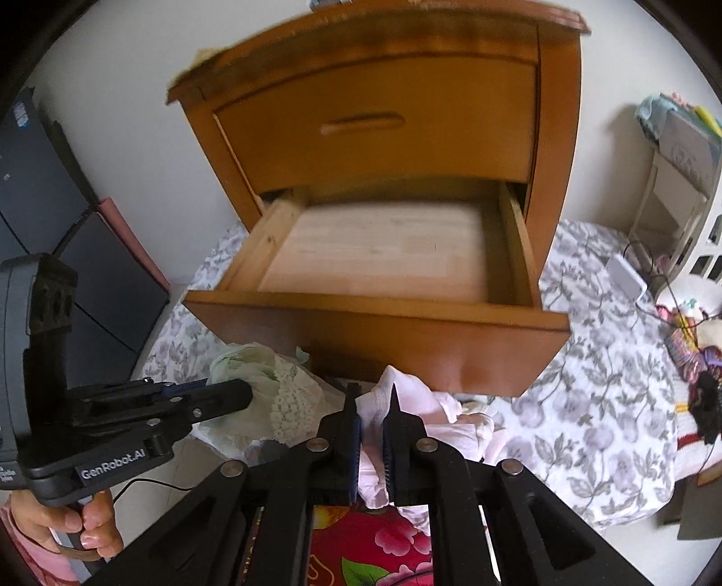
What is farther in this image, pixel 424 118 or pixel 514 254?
pixel 514 254

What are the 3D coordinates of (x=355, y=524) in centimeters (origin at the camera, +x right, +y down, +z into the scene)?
(-1.0, 20.9, 22.3)

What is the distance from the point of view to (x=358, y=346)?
25.0cm

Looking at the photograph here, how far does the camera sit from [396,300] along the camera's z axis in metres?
0.202

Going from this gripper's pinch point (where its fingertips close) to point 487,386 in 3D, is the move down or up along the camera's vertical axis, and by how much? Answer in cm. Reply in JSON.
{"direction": "down", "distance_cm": 3.6}

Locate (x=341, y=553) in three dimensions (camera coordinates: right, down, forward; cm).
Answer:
(-2.3, 22.4, 19.0)

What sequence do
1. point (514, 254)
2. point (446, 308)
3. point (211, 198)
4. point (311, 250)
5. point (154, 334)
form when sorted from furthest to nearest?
point (154, 334) → point (211, 198) → point (311, 250) → point (514, 254) → point (446, 308)

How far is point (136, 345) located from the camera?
1198 mm

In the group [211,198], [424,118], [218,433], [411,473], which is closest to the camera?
[411,473]

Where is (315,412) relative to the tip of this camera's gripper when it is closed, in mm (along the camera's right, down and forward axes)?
(-33, 24, 37)

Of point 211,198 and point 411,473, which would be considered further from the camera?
point 211,198

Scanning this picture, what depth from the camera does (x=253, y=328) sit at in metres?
0.275

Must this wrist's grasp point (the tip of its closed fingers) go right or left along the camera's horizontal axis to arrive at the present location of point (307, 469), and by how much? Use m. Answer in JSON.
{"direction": "left", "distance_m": 0.018}

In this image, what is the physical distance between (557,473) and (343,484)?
1.374 feet

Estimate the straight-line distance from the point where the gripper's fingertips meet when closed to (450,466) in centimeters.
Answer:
6.5

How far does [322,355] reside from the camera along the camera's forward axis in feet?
0.944

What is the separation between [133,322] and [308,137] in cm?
156.9

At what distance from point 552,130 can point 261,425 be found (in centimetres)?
36.6

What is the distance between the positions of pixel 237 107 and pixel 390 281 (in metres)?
0.307

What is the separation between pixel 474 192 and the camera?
0.394 metres

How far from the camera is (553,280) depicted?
0.481m

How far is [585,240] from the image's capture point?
0.518 meters

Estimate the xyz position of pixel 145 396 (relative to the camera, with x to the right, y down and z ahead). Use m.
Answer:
(-0.140, 0.050, 0.129)

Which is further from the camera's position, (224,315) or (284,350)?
(284,350)

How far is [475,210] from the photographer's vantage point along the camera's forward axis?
0.394 m

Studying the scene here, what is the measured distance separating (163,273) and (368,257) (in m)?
1.732

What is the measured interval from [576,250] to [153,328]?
200.6 centimetres
